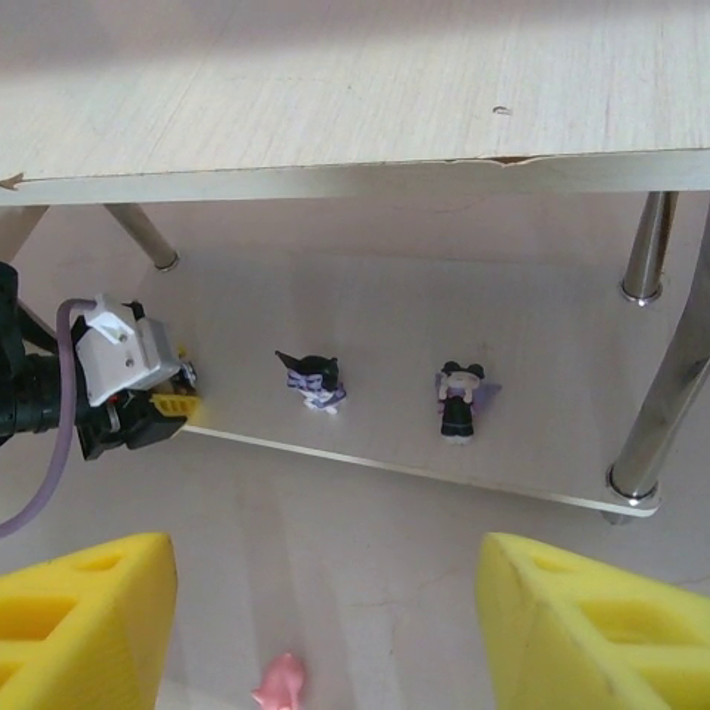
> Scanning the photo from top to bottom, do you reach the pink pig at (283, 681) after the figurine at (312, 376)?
Yes.
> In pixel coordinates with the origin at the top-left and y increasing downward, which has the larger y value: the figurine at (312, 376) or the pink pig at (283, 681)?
The pink pig.
